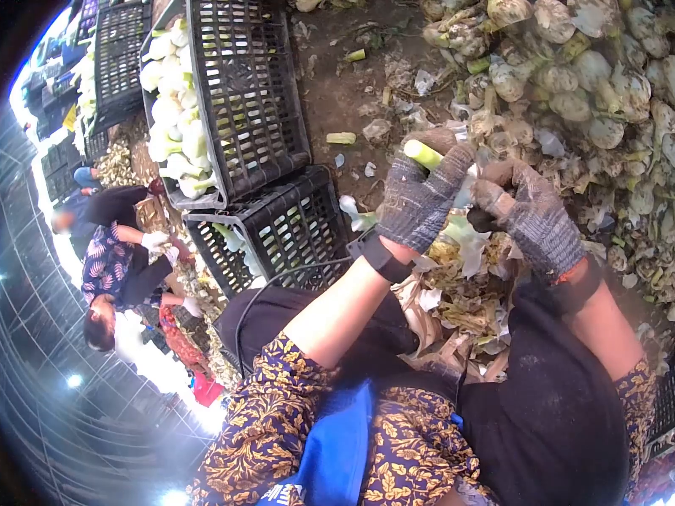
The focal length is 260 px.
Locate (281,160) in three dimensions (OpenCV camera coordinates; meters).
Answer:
(-0.108, -0.174, 0.464)

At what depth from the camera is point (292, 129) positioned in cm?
47.6

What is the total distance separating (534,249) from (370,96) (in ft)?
1.201

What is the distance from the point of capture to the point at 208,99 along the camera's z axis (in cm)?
30.6

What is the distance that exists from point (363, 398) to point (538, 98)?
1.282ft

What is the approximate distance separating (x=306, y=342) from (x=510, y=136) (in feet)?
1.139

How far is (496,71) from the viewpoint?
0.688 feet

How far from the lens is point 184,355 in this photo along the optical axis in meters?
2.230

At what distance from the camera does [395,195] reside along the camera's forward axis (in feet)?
0.749

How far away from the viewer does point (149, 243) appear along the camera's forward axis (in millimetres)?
963

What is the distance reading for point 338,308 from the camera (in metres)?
0.247

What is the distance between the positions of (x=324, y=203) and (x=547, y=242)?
42.9cm

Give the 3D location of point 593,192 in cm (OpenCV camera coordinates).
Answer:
(37.3, -9.7, 23.6)

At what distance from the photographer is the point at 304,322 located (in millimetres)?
261

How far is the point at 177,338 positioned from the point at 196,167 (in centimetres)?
226.0

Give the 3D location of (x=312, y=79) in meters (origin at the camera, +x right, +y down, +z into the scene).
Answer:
(-0.061, -0.345, 0.433)

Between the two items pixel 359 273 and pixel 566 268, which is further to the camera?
pixel 359 273

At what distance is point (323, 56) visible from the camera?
0.395 metres

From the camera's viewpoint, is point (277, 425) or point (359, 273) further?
point (359, 273)

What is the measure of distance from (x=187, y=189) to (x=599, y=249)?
765 millimetres
